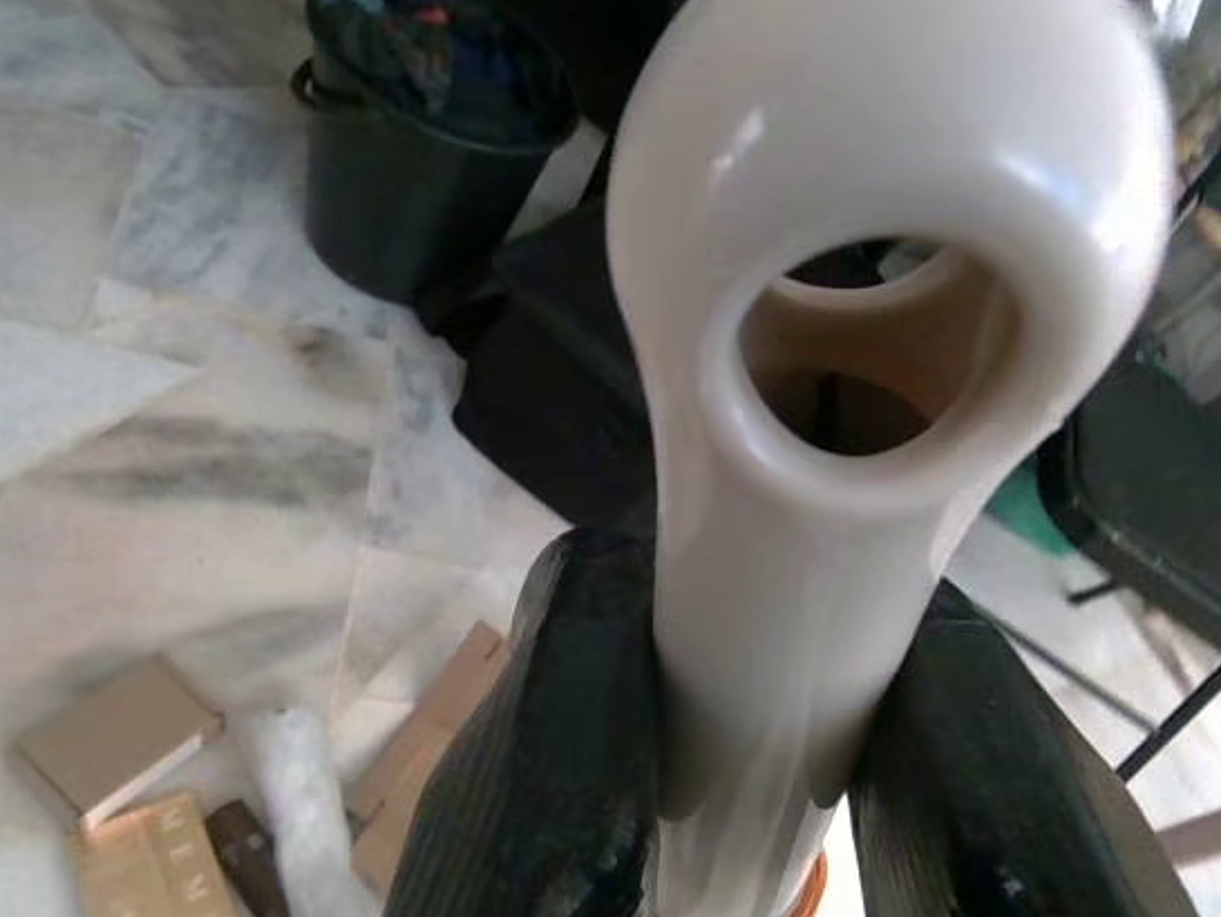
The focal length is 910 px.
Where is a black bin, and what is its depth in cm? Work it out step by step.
Pixel: (419, 193)
Opposite edges: (309, 145), (535, 178)
Size in the image = √((535 − 309)² + (178 − 145)²) = 228 px
Physical size ≈ 23.0 cm
Depth = focal length × physical size / size in the image = 910 × 23.0 / 228 = 91.8 cm
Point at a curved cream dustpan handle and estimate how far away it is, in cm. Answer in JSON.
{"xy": [991, 126], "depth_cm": 5.4}
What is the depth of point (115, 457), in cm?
83.4
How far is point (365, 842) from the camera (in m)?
0.744
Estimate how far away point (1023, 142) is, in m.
0.054
